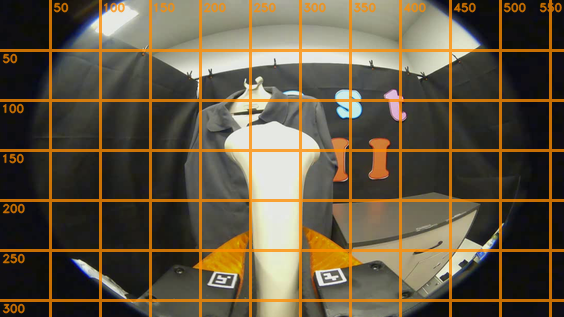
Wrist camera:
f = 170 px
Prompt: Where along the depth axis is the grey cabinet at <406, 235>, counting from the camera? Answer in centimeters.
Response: 29.3

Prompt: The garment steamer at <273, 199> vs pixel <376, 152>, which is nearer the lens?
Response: garment steamer at <273, 199>

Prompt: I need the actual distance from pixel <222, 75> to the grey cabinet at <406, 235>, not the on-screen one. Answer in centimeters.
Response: 166.2

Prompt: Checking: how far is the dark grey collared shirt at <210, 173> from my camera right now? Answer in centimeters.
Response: 46.1

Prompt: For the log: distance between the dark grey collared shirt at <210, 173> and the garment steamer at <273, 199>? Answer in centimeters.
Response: 40.2

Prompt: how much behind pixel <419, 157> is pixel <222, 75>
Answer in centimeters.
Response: 21.0

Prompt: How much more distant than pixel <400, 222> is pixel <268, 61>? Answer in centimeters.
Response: 111.1

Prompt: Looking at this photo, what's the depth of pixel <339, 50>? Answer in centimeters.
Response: 143.4

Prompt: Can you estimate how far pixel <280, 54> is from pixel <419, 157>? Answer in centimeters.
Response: 174.4

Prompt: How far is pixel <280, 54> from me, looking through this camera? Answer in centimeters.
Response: 148.5

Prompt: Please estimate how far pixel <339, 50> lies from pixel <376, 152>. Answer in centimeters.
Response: 135.9

